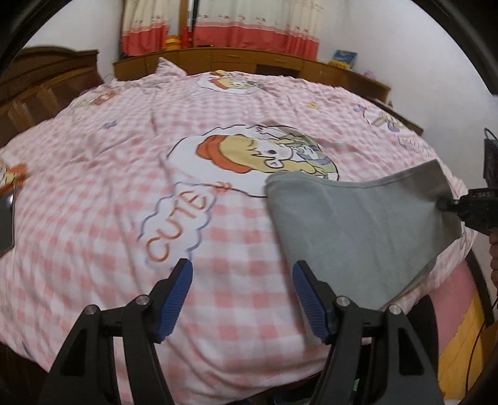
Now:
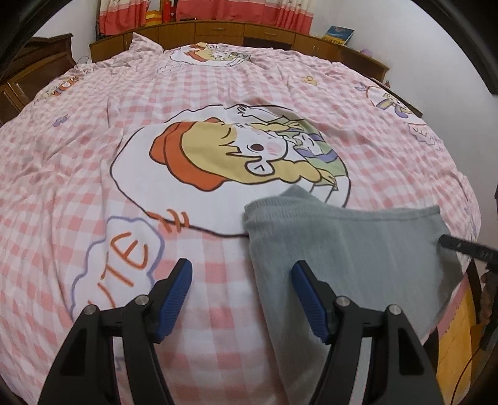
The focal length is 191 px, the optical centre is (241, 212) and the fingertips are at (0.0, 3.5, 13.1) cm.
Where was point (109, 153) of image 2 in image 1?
[164, 150]
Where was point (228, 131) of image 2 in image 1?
[252, 142]
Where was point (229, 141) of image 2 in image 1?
[253, 147]
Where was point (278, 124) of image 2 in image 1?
[286, 139]
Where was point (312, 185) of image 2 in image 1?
[309, 175]
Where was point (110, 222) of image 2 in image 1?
[177, 185]
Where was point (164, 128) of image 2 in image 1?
[204, 138]
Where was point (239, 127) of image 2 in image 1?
[259, 140]
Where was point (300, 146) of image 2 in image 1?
[302, 153]
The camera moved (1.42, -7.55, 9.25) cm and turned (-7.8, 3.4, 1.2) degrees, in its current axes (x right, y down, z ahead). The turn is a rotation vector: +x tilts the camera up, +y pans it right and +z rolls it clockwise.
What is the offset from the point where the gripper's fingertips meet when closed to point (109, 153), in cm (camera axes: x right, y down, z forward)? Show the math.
In image 1: (164, 150)
Lens distortion: too large to triangulate
Estimated depth: about 22.1 cm
Right of the camera: about -19.4 cm
Down from the camera: about -8.6 cm
From the fingertips = (right, down, depth) - fingertips = (-19.4, -8.6, 22.1) - (0.0, 3.5, 13.1) = (-19.4, -12.1, 9.0) cm
Is that point where the fingertips would close? no
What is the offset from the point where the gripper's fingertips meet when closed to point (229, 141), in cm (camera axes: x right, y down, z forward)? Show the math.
In image 1: (253, 147)
Lens distortion: small
Corrected for the turn = (253, 147) rotated by (7.8, -3.4, -1.2) degrees = (240, 116)
Disparity in y = 116 - 141 = -25 px
Pixels from centre = 116 - 212 = -96 px
Depth = (focal length * move down - pixels from centre * move ahead) / disparity = (191 * (-7.55) - (-96) * 9.25) / (-25) = (-1442.05 - (-888)) / (-25) = -554.05 / (-25) = 22.2 cm
Right of the camera: about -1.4 cm
Down from the camera: about -8.7 cm
From the fingertips = (right, down, depth) - fingertips = (-1.4, -8.7, 22.2) - (0.0, 3.5, 13.1) = (-1.4, -12.2, 9.1) cm
Is that point where the fingertips would close? no
